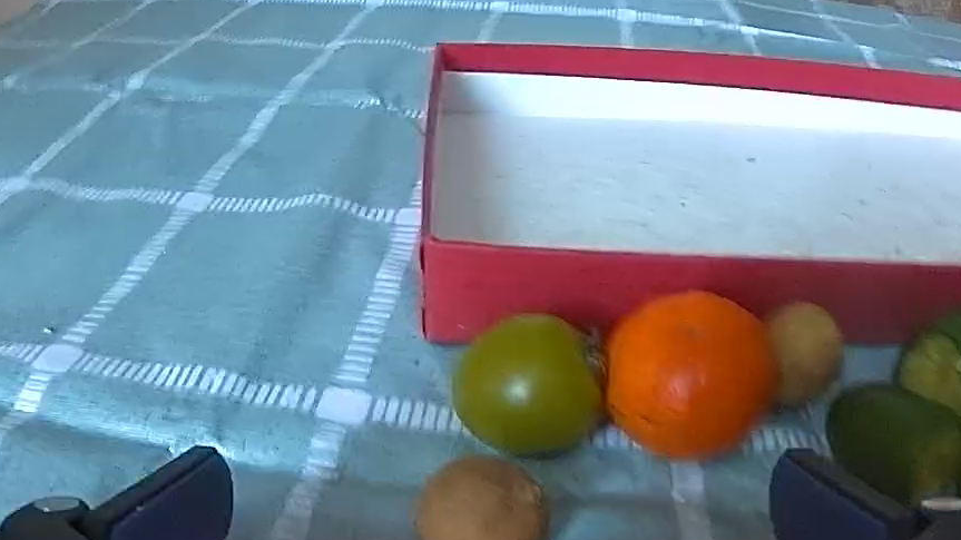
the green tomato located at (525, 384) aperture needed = 3.4cm.
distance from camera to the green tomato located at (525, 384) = 18.9cm.
